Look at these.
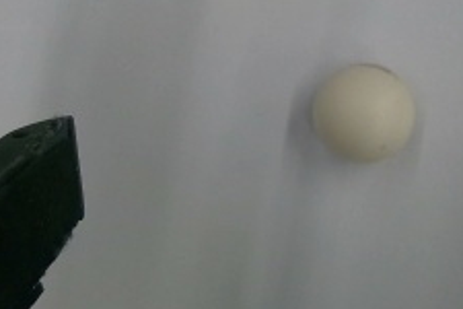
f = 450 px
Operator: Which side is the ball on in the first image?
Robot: Right.
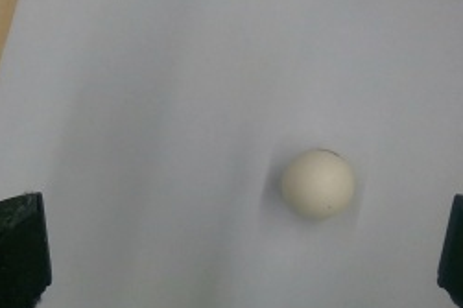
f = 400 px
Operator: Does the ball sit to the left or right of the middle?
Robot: Right.
